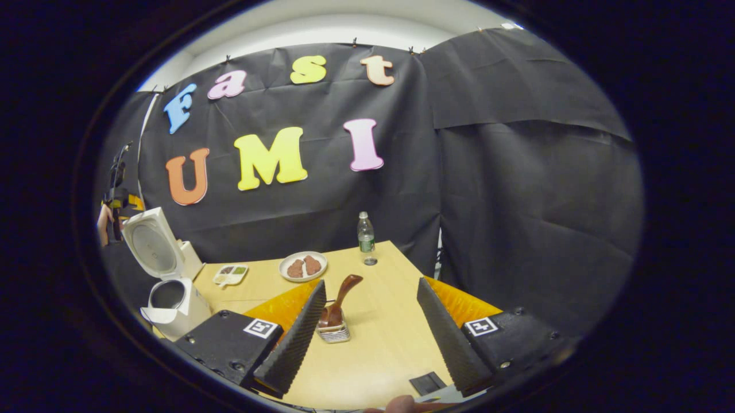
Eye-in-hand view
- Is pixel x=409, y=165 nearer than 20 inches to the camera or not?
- no
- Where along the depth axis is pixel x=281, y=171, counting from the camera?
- approx. 30.6 inches
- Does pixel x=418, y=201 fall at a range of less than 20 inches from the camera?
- no
